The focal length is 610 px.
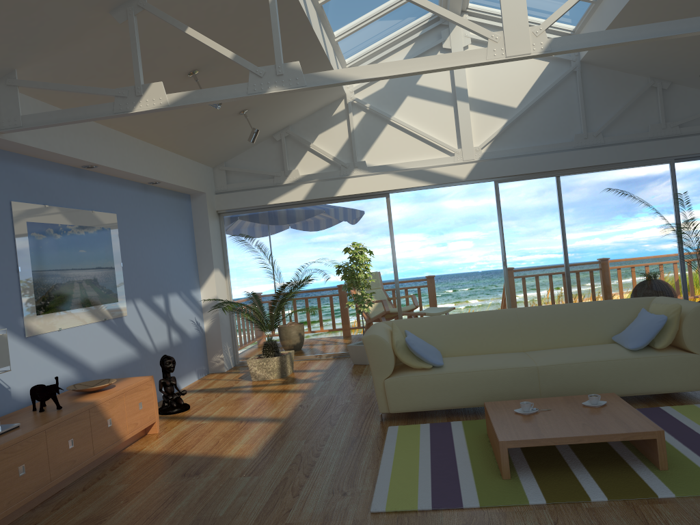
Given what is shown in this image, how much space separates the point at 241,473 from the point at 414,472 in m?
1.06

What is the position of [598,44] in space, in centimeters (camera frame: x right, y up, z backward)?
(138, 121, -336)

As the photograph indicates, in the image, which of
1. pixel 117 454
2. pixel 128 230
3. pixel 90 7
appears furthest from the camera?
pixel 128 230

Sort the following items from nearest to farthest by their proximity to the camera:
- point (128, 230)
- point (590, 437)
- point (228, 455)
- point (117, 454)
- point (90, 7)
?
point (590, 437)
point (90, 7)
point (228, 455)
point (117, 454)
point (128, 230)

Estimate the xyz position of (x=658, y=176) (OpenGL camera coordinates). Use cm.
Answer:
(361, 100, -709)

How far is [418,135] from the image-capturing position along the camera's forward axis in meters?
7.45

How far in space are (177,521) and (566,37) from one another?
330 centimetres

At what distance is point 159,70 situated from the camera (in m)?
4.68

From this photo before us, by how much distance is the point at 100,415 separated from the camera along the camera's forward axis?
13.1ft

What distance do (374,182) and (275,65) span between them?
12.9 feet

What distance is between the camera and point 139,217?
6014 mm

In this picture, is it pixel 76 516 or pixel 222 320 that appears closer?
pixel 76 516

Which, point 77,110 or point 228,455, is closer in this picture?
point 77,110

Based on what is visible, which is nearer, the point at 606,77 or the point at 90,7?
the point at 90,7

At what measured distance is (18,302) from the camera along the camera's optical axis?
412cm

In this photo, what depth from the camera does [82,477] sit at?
388cm

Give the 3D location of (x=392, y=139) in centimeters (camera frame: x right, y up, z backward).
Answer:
(53, 152, -749)

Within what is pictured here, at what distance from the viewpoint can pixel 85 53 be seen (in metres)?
4.00

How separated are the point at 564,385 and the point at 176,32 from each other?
12.1ft

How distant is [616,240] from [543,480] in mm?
4876

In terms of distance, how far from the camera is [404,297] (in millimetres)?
8841

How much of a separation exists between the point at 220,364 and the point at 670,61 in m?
6.12

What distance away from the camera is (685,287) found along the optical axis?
705cm
